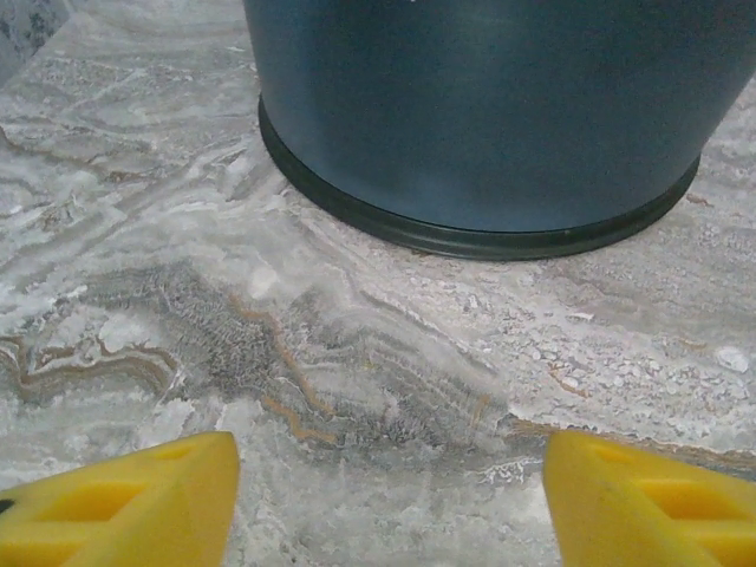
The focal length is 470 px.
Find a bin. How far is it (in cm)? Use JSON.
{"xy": [473, 118], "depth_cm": 14.5}
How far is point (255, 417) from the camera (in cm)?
15.3
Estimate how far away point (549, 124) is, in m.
0.145
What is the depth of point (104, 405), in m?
0.155
